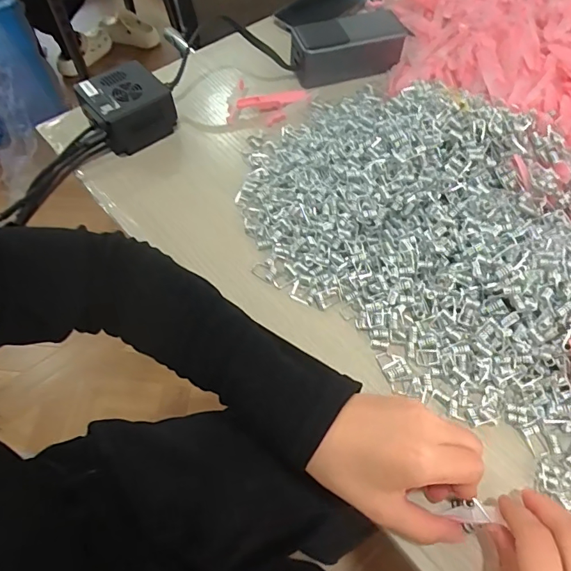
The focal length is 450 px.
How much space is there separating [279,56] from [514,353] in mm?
413

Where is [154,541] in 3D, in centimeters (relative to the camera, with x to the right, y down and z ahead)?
(-11.5, 22.4, 39.1)

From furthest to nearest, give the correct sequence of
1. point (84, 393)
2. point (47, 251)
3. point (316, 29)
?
1. point (84, 393)
2. point (316, 29)
3. point (47, 251)

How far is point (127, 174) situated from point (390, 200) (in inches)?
10.53

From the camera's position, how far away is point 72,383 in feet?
3.56

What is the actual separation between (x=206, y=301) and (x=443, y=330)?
0.640ft

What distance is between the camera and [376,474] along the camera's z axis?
0.875 ft

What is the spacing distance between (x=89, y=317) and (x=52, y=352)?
2.981 ft

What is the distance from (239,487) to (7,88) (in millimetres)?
1361

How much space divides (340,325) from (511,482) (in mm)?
169

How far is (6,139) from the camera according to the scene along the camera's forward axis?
132.0 centimetres

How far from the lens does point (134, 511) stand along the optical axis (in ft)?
1.28

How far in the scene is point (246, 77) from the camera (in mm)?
543

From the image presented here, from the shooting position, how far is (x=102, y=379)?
1088 millimetres

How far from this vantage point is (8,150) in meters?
1.31

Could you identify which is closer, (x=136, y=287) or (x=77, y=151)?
(x=136, y=287)

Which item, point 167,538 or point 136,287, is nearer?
point 136,287

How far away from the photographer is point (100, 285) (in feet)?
1.06

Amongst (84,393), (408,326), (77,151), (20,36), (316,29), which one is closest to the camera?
(408,326)

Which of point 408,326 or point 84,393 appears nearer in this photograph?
point 408,326

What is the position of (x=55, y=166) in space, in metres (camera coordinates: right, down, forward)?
(-0.220, -0.114, 0.428)

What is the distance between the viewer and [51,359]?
110.8 cm

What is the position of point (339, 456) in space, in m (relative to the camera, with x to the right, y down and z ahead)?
(0.033, 0.105, 0.275)
